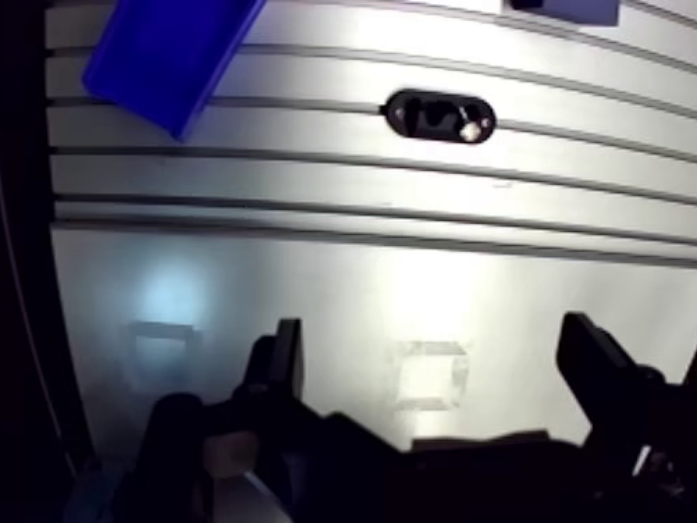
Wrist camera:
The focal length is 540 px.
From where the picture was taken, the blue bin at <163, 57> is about 44.4 centimetres away.
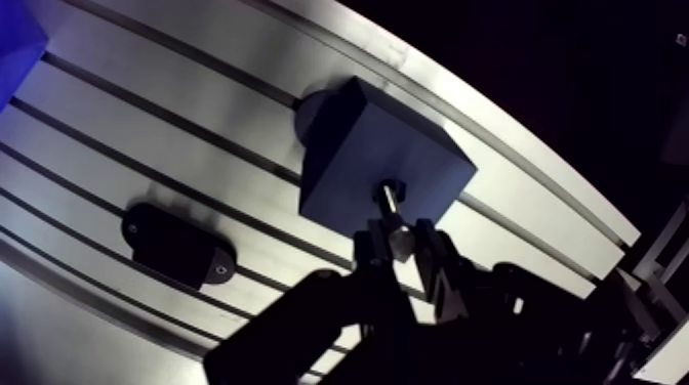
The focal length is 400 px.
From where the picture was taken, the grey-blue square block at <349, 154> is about 20.0 centimetres away.
